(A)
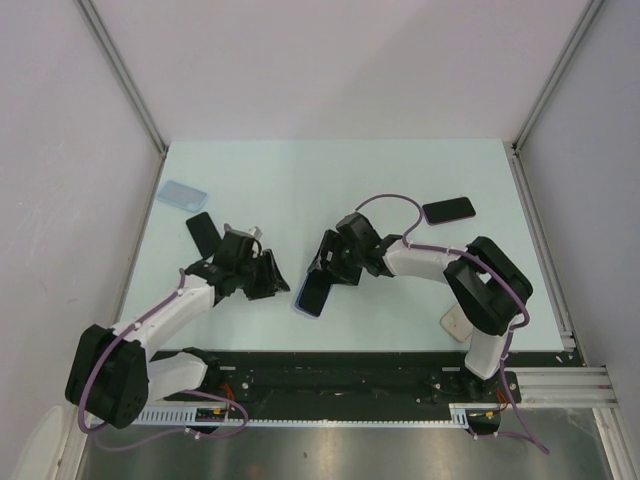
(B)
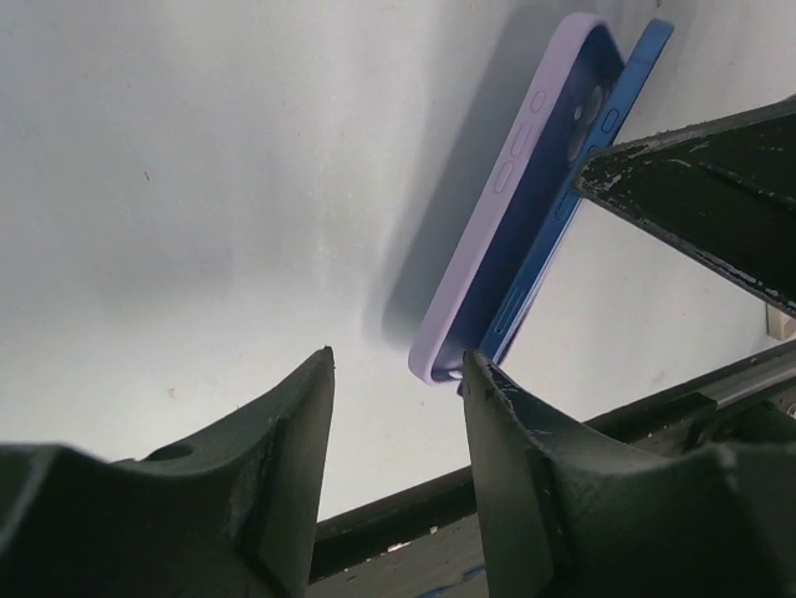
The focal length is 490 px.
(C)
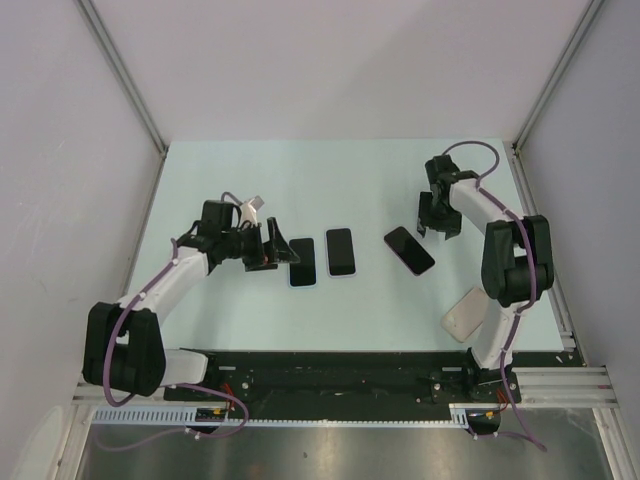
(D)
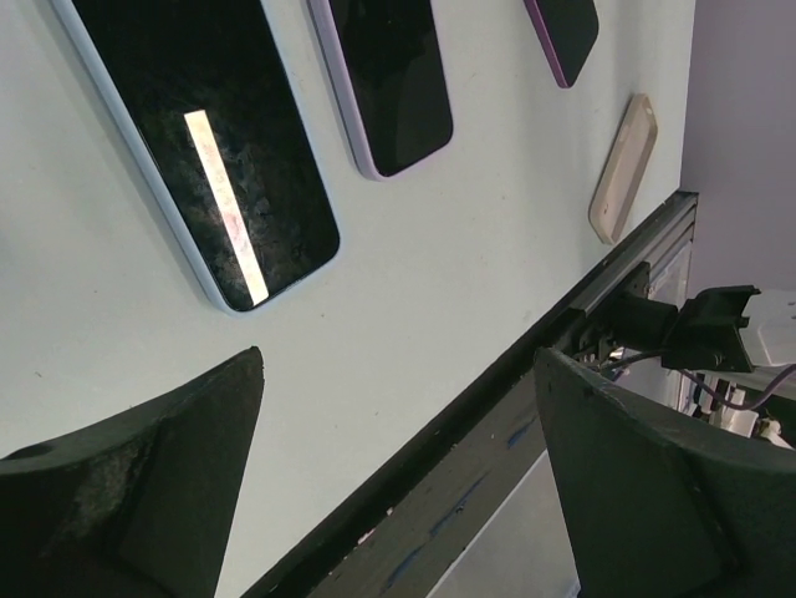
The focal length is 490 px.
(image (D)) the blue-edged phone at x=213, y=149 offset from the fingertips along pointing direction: 9.4 cm
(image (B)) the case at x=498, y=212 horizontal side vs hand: right
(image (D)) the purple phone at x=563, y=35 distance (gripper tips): 34.5 cm
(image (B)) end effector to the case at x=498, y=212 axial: 6.2 cm
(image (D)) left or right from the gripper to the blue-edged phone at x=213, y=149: left
